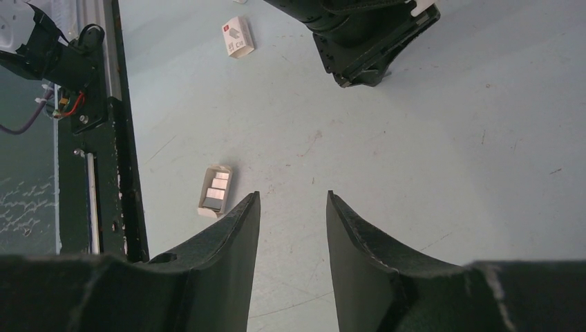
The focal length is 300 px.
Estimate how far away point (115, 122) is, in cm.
47.5
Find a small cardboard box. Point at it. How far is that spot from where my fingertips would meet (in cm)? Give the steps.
Where the fingertips would meet: at (292, 200), depth: about 14.9 cm
Small cardboard box: at (235, 29), depth: about 41.7 cm
Ahead = object depth - fingertip depth = 41.7 - 14.9 = 26.8 cm
Right of the fingertips: about -8.3 cm
Down from the fingertips: about -20.9 cm
Straight-line distance = sqrt(ahead^2 + right^2 + down^2) = sqrt(26.8^2 + (-8.3)^2 + (-20.9)^2) = 35.0 cm
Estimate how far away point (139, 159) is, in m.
0.440
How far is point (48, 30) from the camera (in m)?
0.421
